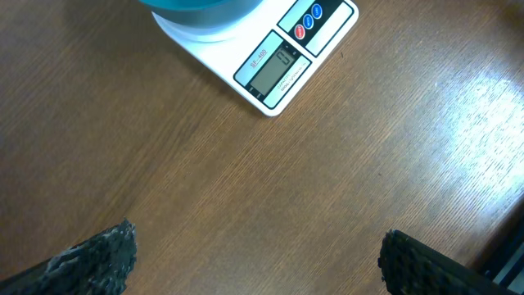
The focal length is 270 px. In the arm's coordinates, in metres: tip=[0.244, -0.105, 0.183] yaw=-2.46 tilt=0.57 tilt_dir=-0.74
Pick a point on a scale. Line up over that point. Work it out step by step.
Scale: pixel (264, 52)
Spot straight below the gripper: (278, 198)
Offset right in the image ≈ -0.015 m
Offset up in the image ≈ 0.155 m
Image right, in the arm's axes = (cos(yaw), sin(yaw)) = (cos(-2.46), sin(-2.46)) = (-0.777, -0.630)
Image up, in the arm's axes = (-sin(yaw), cos(yaw)) = (0.630, -0.777)
Move = offset right × image right + offset up × image up = -0.015 × (-0.777, -0.630) + 0.155 × (0.630, -0.777) = (0.109, -0.111) m
New position = tip + move = (0.244, -0.105) + (0.109, -0.111) = (0.353, -0.216) m
Length of the move = √(0.109² + (-0.111)²) = 0.156 m
Already lined up (within 0.02 m)? 0.156 ≥ 0.02, so no
